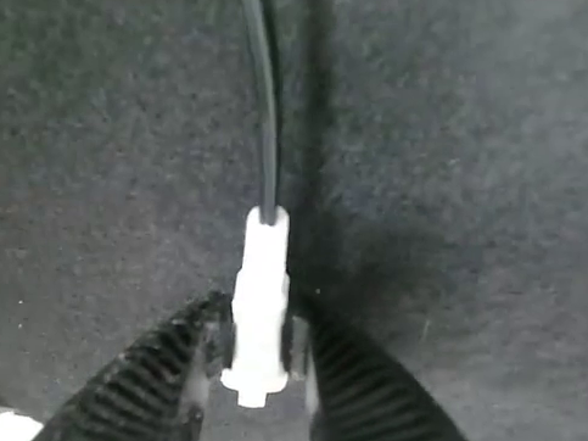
When you look at this photo, can you tell me which of the two, the spot at pixel (178, 104) or the spot at pixel (569, 380), is positioned farther away from the camera that took it?
[1] the spot at pixel (178, 104) [2] the spot at pixel (569, 380)
-> [2]
Where along the depth axis is the spot at pixel (163, 195), counting from the camera?
[1] 12.2 centimetres [2] 23.7 centimetres
-> [1]
Distance of the spot at pixel (324, 349) from the lens?
[1] 11.0 centimetres [2] 5.0 centimetres [3] 2.3 centimetres [4] 24.2 centimetres
-> [1]
The spot at pixel (567, 322): less than 6 centimetres from camera?
[1] Yes [2] No
-> [2]
depth of the spot at pixel (354, 280)
[1] 12.9 centimetres [2] 8.3 centimetres
-> [1]
Please report the distance between the lens and the spot at pixel (335, 143).
[1] 6.1 centimetres [2] 10.3 centimetres [3] 3.6 centimetres
-> [2]
The spot at pixel (324, 349) from the spot at pixel (567, 322), distance?
[1] 5.7 centimetres [2] 2.7 centimetres [3] 11.8 centimetres
-> [1]
